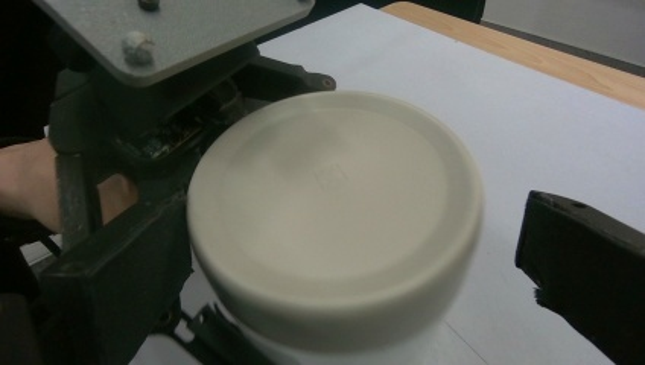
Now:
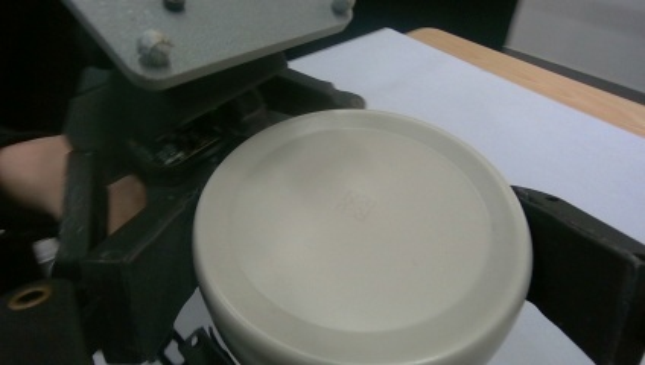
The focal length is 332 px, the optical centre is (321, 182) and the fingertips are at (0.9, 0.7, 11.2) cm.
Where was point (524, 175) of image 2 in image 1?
[495, 138]
